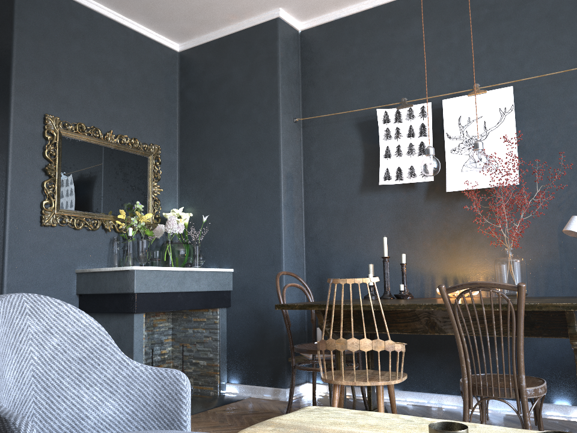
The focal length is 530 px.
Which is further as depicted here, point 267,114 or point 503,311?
point 267,114

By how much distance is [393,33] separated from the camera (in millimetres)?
4018

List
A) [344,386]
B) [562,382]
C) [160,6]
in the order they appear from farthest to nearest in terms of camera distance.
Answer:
[160,6], [562,382], [344,386]

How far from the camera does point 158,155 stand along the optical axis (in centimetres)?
450

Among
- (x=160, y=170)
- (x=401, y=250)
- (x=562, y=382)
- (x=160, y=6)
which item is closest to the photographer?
(x=562, y=382)

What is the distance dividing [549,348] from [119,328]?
273cm

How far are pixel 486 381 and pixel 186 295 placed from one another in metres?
2.31

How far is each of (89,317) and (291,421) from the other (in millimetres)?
796

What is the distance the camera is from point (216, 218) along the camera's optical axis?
441 centimetres

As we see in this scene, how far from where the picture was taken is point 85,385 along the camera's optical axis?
152 centimetres

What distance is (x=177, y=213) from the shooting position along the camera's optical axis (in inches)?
178

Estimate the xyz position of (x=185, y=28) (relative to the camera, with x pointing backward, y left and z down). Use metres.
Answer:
(-4.53, 0.87, -1.58)

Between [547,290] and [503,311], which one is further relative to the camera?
[547,290]

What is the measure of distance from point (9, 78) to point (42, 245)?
1.11 metres

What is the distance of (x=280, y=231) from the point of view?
4.04 m

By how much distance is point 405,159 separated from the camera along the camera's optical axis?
376cm

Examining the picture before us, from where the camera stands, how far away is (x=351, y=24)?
4.23 meters

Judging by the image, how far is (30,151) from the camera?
3572 millimetres

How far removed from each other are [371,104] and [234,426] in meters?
2.47

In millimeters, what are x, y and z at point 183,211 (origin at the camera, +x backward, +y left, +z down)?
(-4630, 914, -44)

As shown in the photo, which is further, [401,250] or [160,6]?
[160,6]

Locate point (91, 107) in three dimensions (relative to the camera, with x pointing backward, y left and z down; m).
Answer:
(-4.01, 1.47, -0.81)

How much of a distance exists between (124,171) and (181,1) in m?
1.37
